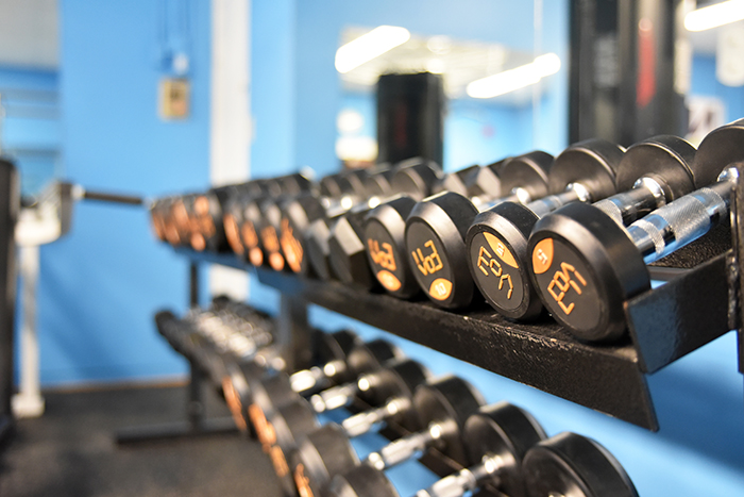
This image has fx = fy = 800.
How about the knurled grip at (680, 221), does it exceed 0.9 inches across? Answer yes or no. yes
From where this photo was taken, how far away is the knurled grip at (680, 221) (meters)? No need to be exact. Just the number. 0.70
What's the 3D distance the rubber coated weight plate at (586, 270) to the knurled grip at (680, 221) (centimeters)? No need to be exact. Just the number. 11
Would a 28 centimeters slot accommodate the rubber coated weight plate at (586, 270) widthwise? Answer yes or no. yes
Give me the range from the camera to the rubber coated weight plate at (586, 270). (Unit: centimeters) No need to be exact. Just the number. 66
